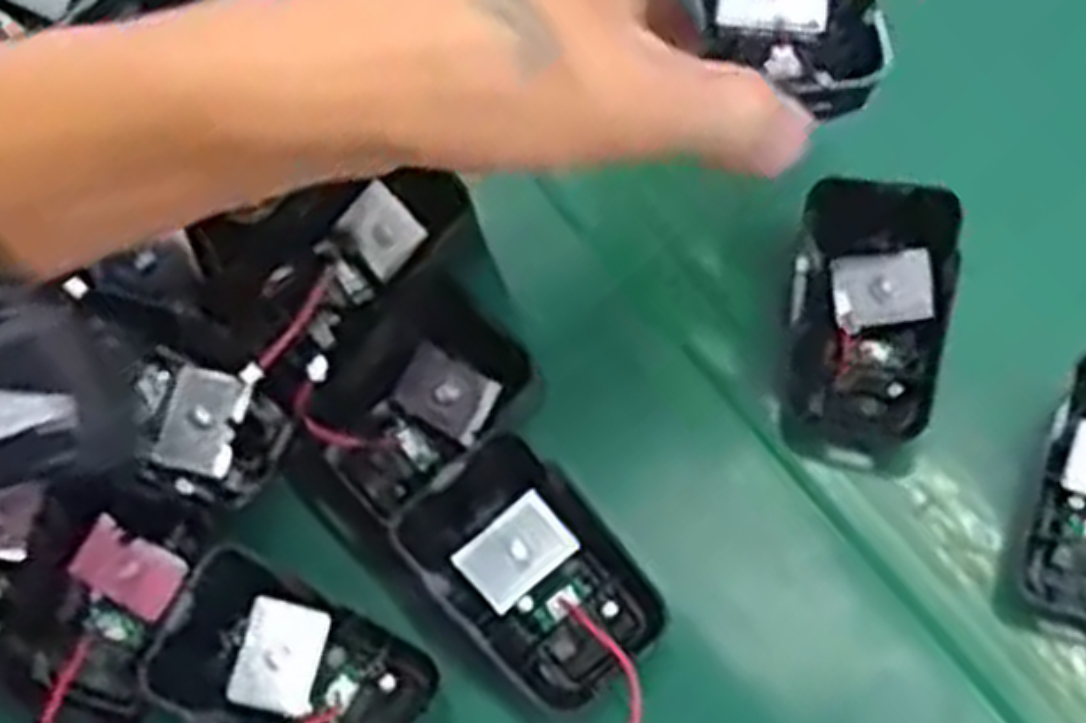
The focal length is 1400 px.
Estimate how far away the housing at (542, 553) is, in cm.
36.1
